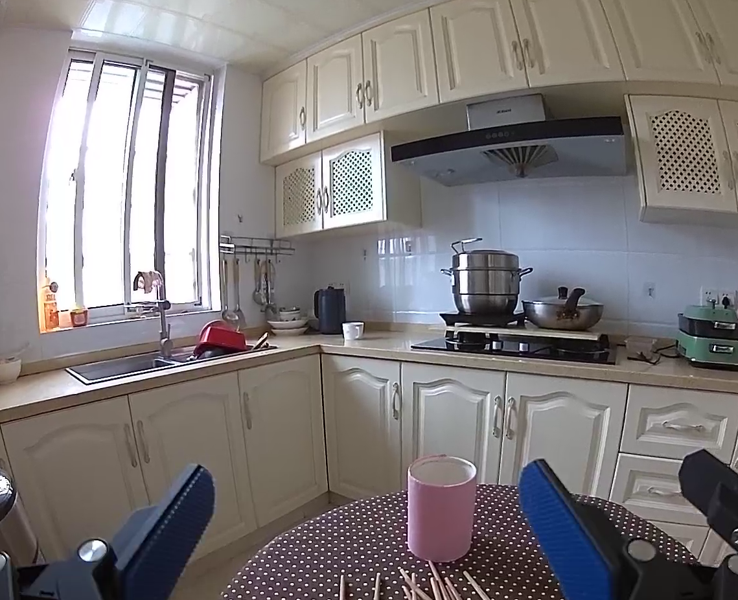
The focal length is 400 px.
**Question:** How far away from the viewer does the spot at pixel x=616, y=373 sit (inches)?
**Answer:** 40 in or so.

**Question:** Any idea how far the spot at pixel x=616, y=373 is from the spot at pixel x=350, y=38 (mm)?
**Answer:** My estimate is 1917 mm.

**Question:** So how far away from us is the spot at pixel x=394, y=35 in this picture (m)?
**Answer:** 1.60 m.

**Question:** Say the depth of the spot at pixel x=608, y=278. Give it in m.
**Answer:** 1.51 m, roughly.

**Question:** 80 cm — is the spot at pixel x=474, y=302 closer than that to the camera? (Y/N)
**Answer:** N

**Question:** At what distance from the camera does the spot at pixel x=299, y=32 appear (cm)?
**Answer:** That's 173 cm.

